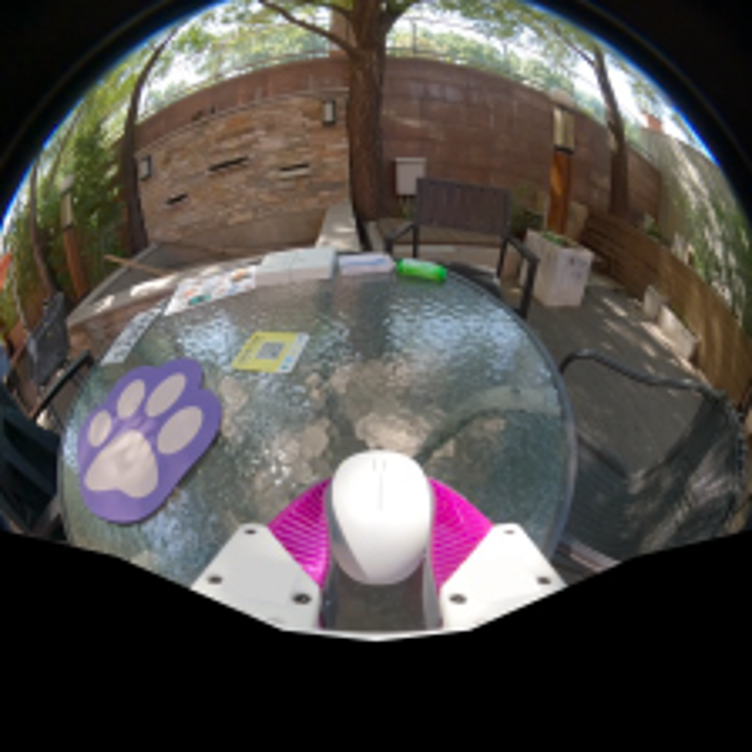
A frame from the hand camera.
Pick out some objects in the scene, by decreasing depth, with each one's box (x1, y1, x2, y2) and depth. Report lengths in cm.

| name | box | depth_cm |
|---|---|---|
| white planter box | [527, 232, 594, 306] | 180.8 |
| black metal patio chair | [386, 178, 540, 319] | 123.8 |
| white box | [292, 248, 336, 282] | 53.8 |
| green bottle | [396, 258, 446, 282] | 53.4 |
| white box | [255, 252, 295, 285] | 52.4 |
| yellow square card | [232, 332, 309, 373] | 37.7 |

